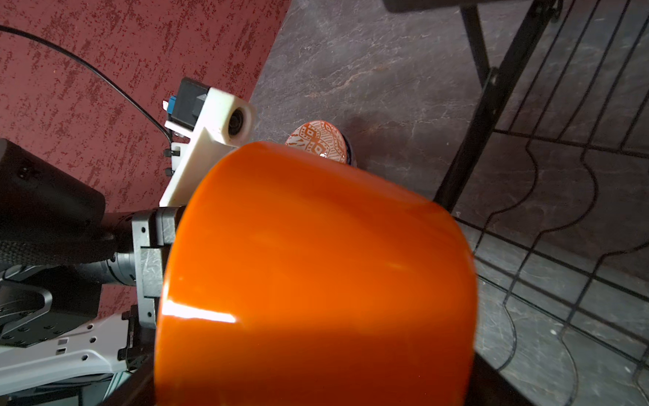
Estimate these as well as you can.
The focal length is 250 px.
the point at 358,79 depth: 16 inches
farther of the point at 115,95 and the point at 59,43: the point at 115,95
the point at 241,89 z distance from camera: 26 inches
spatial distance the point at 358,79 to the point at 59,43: 21 inches
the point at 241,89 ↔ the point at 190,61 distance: 6 inches
